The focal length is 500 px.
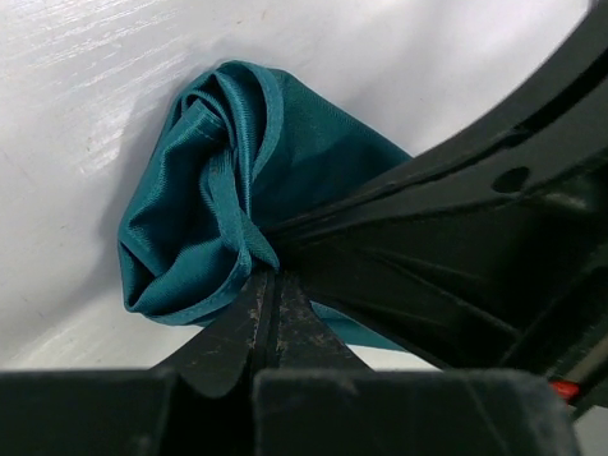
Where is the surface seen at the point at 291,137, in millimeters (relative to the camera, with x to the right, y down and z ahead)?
(-4, -30, 168)

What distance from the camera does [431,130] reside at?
0.24 meters

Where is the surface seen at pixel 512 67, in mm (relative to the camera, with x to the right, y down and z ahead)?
(112, -86, 267)

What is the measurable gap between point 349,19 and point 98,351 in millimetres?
150

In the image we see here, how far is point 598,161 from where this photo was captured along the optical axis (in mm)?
100

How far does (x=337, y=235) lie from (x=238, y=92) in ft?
0.17

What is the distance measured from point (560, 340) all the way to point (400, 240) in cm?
4.6

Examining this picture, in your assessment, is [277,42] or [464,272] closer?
[464,272]

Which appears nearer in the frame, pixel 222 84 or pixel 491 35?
pixel 222 84

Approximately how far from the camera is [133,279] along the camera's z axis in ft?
0.50

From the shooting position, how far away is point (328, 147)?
0.17 metres

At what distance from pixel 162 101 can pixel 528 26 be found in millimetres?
209

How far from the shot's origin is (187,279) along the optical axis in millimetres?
143

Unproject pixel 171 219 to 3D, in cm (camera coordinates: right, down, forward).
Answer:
(-4.0, -0.3, 15.2)

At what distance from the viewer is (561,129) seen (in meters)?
0.11

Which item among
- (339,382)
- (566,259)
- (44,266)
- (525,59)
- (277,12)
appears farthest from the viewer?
(525,59)

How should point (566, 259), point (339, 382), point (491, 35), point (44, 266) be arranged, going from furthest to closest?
point (491, 35)
point (44, 266)
point (566, 259)
point (339, 382)

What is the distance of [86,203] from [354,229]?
0.263 feet

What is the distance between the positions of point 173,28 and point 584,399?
153 millimetres

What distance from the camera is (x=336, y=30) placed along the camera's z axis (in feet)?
0.61

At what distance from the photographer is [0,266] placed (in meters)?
0.14

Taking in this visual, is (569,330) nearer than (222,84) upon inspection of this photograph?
Yes

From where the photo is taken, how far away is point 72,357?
6.29 inches
